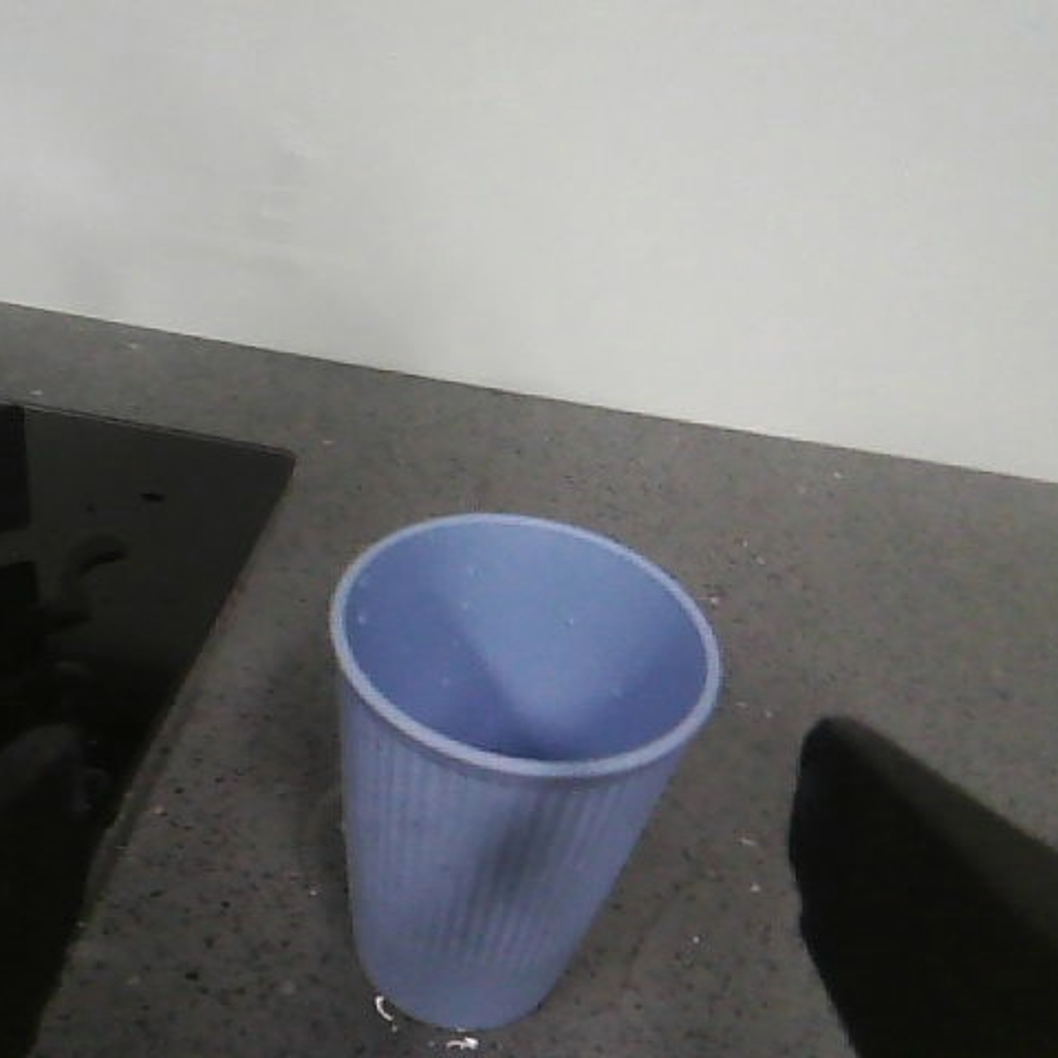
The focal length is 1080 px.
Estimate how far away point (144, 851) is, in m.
0.301
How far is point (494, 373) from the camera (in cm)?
53.6
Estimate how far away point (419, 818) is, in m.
0.217
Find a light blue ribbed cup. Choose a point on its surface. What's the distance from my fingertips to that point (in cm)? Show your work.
Where the fingertips would meet: pixel (470, 801), depth ~ 11.7 cm
Light blue ribbed cup: pixel (530, 673), depth ~ 27.4 cm
Ahead = object depth - fingertip depth = 27.4 - 11.7 = 15.7 cm
Right of the fingertips ~ 1.9 cm
Down from the fingertips ~ 1.1 cm
Total distance = sqrt(ahead**2 + right**2 + down**2) = sqrt(15.7**2 + 1.9**2 + 1.1**2) = 15.9 cm
